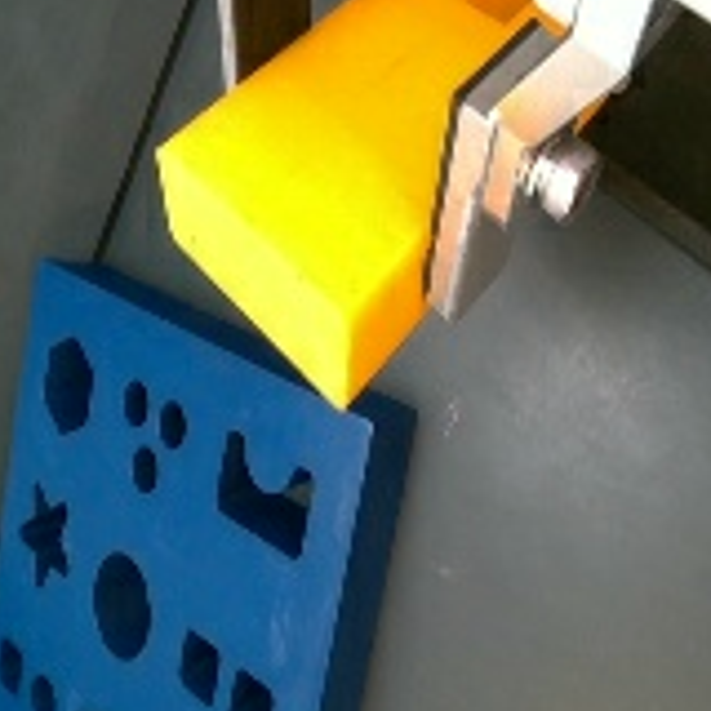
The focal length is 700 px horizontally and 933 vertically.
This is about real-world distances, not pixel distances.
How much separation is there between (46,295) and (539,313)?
0.899 feet

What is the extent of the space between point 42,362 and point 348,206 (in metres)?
0.316

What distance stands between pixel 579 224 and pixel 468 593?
13.6 centimetres

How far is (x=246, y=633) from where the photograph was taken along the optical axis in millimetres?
332

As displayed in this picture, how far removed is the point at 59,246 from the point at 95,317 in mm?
75

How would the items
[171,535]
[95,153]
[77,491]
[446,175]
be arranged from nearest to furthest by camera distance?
[446,175] → [171,535] → [77,491] → [95,153]

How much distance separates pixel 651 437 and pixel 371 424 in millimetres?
115

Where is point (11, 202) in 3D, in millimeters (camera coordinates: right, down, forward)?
(-211, -70, 410)

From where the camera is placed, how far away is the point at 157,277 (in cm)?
42.1

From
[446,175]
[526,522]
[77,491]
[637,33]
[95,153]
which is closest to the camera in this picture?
[637,33]

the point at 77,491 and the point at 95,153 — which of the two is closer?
the point at 77,491

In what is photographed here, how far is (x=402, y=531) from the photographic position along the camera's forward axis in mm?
349

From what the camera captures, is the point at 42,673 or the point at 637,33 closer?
the point at 637,33

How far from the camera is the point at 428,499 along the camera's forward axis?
0.342 meters

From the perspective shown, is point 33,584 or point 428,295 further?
point 33,584

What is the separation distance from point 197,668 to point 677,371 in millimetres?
254

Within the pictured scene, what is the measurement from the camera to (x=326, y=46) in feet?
0.547

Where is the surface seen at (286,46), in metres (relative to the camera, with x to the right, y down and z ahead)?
(-0.017, -0.057, 0.167)

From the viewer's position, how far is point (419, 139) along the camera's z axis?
0.152 meters

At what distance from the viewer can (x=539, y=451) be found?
1.040 feet

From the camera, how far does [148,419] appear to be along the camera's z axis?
14.13 inches

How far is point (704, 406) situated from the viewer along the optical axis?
28.6cm

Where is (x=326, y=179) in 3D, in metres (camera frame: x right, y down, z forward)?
(-0.006, -0.028, 0.145)
